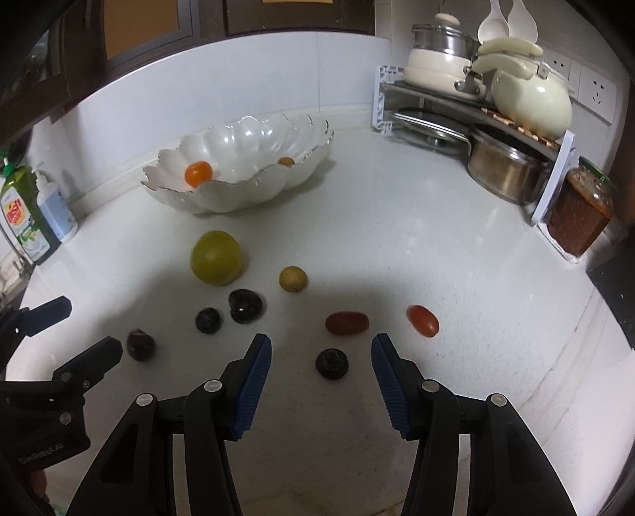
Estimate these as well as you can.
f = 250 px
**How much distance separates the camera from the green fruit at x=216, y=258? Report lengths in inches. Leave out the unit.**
7.2

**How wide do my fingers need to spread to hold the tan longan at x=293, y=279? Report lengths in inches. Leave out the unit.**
1.0

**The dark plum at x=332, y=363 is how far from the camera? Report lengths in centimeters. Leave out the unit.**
15.1

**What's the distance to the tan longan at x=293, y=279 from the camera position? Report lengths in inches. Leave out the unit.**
7.6

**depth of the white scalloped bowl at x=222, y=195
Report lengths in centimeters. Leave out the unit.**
22.5

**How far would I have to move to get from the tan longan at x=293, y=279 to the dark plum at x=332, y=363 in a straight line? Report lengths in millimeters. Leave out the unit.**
74

